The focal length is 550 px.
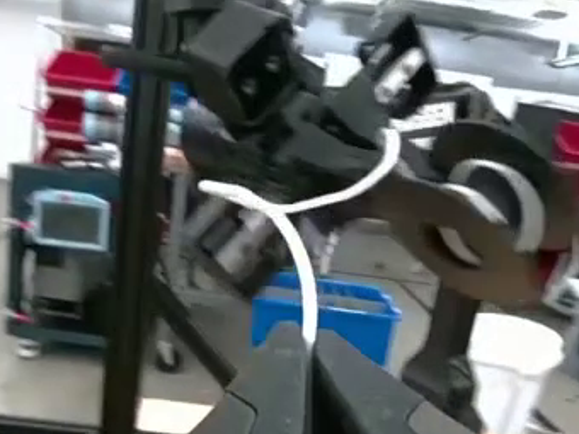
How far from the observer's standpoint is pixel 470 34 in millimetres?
5061

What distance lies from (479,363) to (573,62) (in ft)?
14.213

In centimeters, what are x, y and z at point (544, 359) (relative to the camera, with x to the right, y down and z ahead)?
(75.6, 42.8, 165.9)

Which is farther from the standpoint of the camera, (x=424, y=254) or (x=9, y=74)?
(x=9, y=74)

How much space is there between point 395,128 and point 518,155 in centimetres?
6.6

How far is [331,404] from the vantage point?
7.9 cm

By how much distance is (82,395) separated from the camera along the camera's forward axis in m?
2.092

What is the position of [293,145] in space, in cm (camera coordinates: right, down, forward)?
(0.2, -3.6, 28.3)

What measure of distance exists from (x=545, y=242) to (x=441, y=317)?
409mm

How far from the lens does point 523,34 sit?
5.050 m

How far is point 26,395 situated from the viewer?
6.601 ft

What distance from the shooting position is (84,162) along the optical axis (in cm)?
231.3

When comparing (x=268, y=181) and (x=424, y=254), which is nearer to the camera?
(x=424, y=254)

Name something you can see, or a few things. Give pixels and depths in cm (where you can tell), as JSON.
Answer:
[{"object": "cord", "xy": [307, 300]}, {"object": "reel", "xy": [494, 201], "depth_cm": 21.4}]

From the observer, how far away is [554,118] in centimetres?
442.9

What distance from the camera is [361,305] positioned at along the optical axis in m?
2.084

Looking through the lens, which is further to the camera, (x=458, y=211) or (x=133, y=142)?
(x=133, y=142)

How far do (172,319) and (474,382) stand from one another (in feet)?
1.093
